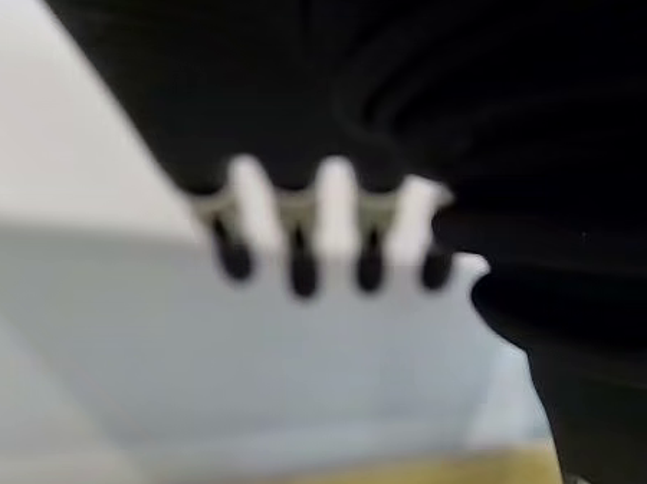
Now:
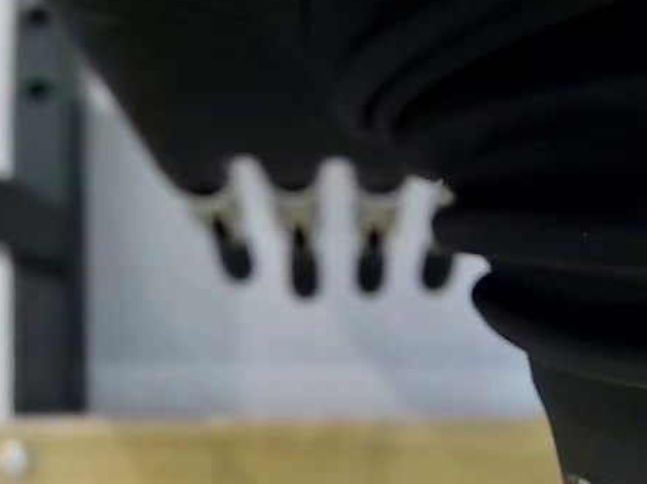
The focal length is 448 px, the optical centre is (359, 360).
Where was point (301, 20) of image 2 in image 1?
on the gripper
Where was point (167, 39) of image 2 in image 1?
on the gripper
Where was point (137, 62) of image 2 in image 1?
on the gripper
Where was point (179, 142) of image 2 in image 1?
on the gripper
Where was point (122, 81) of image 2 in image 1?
on the gripper
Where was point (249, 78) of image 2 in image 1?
on the gripper
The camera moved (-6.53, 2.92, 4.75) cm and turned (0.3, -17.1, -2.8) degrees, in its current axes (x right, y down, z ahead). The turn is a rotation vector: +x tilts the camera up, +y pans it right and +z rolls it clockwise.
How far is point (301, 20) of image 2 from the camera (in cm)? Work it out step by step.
In image 1: it moves with the camera, so can't triangulate
Estimated depth ~ 6.3 cm
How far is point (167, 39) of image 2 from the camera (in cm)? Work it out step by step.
In image 1: it moves with the camera, so can't triangulate
Estimated depth ~ 7.1 cm
